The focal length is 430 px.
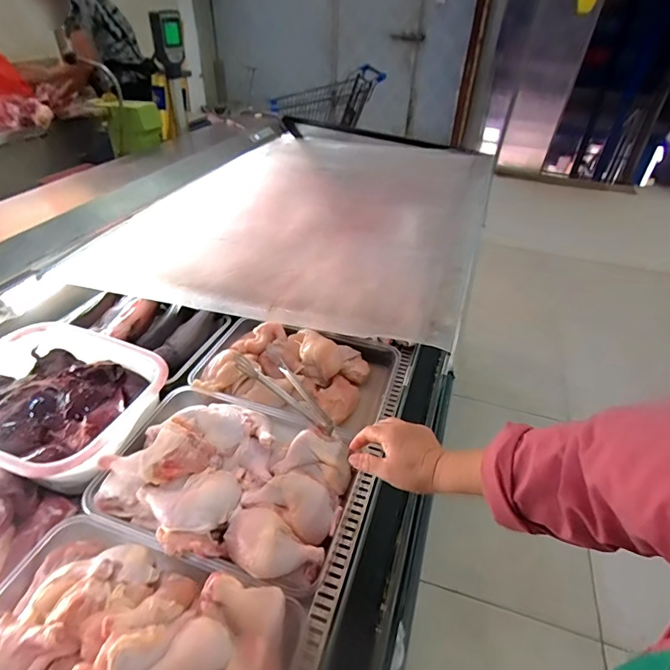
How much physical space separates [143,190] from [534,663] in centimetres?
165.1

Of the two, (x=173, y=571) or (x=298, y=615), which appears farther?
(x=173, y=571)

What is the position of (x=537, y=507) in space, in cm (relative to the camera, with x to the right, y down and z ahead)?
(19.3, 16.3, 41.0)

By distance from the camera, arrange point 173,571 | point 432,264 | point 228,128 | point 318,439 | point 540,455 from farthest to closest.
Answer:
point 228,128 → point 432,264 → point 318,439 → point 173,571 → point 540,455

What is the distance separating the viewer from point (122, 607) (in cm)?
56.9

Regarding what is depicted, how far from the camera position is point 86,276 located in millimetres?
931

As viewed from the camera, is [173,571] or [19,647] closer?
[19,647]

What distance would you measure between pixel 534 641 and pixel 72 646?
1.192 m

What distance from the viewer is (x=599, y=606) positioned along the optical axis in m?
1.223

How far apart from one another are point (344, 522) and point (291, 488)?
10.1 cm

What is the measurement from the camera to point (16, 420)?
80.2 cm

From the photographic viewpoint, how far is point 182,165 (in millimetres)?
1290

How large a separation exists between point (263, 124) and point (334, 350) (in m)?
1.295

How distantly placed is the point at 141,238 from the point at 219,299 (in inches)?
18.27

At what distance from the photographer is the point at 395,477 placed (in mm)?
502

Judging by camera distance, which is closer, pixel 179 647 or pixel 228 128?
pixel 179 647

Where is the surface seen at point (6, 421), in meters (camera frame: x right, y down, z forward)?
(-0.600, 0.159, 0.789)

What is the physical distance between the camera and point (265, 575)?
613mm

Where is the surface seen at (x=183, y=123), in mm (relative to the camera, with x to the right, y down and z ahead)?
(-573, -801, 1631)

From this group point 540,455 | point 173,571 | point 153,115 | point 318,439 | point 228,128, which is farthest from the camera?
point 228,128

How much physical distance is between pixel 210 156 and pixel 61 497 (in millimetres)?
1055

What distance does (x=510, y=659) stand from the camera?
116.8 cm

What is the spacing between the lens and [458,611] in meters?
1.231
